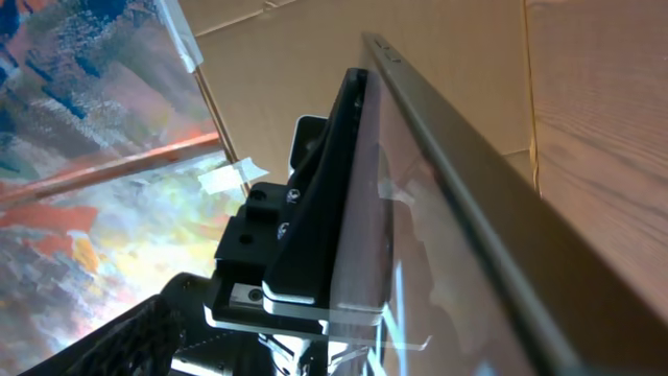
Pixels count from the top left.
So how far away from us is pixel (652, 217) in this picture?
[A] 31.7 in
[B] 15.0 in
B
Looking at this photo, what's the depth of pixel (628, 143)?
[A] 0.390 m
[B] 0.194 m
A
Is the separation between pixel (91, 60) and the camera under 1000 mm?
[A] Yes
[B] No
A
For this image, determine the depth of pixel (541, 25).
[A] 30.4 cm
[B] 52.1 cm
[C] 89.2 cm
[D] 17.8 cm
B
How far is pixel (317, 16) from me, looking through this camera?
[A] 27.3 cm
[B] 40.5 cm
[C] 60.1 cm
C
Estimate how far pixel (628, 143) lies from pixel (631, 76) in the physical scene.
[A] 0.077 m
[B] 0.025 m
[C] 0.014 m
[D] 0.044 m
A
